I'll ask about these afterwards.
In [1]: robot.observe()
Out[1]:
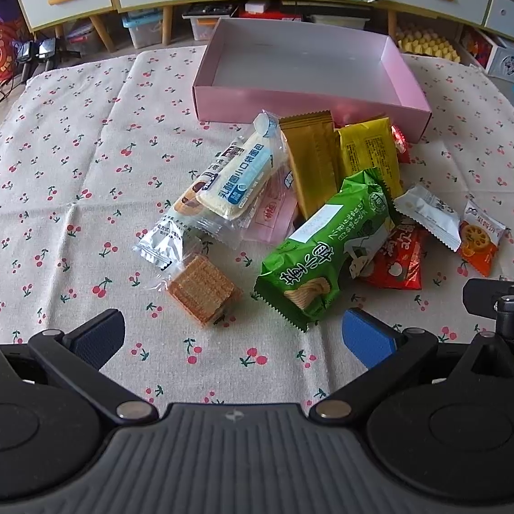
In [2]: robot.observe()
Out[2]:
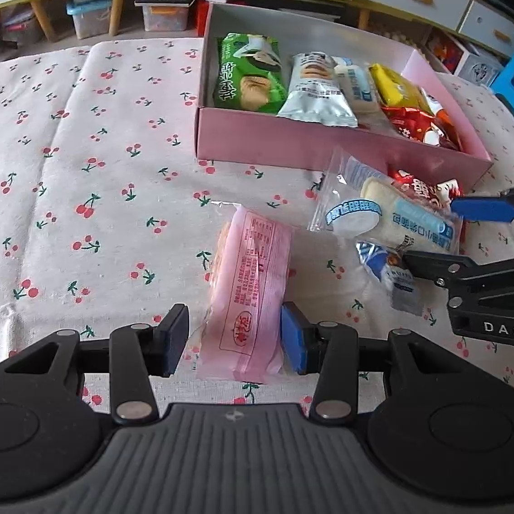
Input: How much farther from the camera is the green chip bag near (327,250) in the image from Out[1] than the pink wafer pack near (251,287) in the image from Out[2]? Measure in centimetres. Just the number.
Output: 4.6
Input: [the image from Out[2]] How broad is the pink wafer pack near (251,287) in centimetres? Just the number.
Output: 3.1
